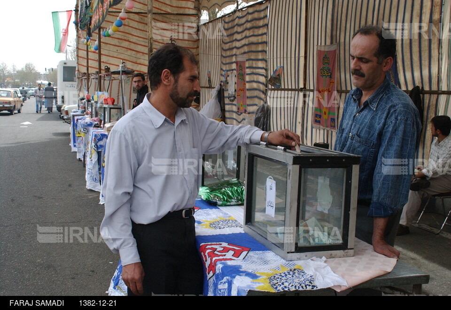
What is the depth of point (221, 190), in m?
2.955
